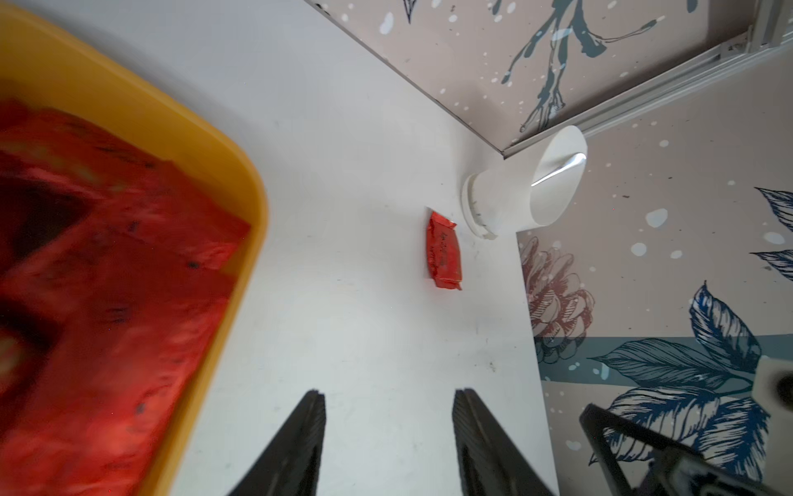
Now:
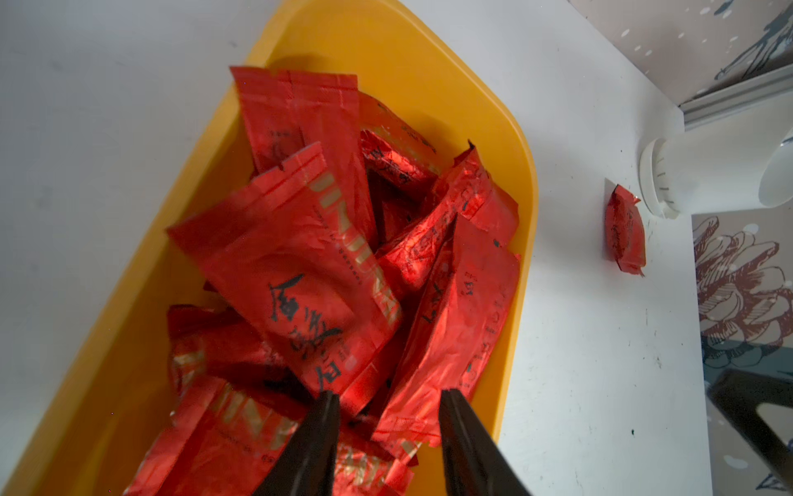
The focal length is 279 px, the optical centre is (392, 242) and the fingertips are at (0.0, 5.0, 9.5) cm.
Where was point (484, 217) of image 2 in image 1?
[172, 239]
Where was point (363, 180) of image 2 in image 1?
out of view
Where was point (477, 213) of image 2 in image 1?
[158, 235]
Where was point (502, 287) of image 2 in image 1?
[193, 311]
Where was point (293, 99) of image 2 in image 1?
out of view
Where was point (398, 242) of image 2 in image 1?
[15, 269]
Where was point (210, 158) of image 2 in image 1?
out of view
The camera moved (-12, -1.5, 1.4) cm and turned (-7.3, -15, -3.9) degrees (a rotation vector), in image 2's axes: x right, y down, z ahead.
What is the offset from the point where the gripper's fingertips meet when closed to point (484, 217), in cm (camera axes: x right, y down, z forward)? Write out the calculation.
Match in image 1: (172, 239)
Lens distortion: small
Corrected for the turn = (172, 239) rotated by (7.3, 15, 3.9) degrees = (272, 195)
Parallax in x = 272 - 484 = -212 px
Pixels from centre = 272 - 392 = -120 px
Depth = (focal length * move right - pixels from centre * move ahead) / parallax = (279 * (-12) - (-120) * 1.4) / (-212) = (-3348 - (-168)) / (-212) = -3180 / (-212) = 15.0 cm
Right of the camera = (x - centre x) * depth / focal length = (484 - 392) * 15.0 / 279 = 4.9 cm
Down from the camera = (y - centre y) * depth / focal length = (217 - 242) * 15.0 / 279 = -1.3 cm
Offset = (right, down, depth) - fingertips = (4.9, -1.3, 15.0) - (0.0, 5.0, 9.5) = (4.9, -6.3, 5.5) cm
Would closing now pinch that exact spot? no
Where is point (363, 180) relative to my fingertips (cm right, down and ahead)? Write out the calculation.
Match in image 1: out of view, so can't triangulate
Depth ≈ 13.5 cm
Right of the camera ≈ -1.4 cm
Down from the camera ≈ -2.8 cm
Offset = (right, down, depth) - fingertips = (-1.4, -2.8, 13.5) - (0.0, 5.0, 9.5) = (-1.4, -7.8, 4.0) cm
Would closing now pinch that exact spot? no
